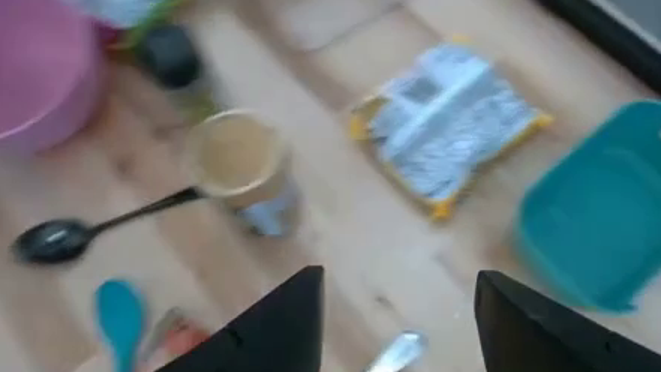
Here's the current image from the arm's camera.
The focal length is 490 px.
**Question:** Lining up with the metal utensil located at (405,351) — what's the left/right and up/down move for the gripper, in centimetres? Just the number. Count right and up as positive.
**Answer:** [+2.5, -17.2]

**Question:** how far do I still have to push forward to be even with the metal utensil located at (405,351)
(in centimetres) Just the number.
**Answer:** 20.5

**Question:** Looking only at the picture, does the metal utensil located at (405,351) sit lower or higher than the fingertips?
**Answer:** lower

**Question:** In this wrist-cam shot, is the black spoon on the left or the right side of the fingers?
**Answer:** left

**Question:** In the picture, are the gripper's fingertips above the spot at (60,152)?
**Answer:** no

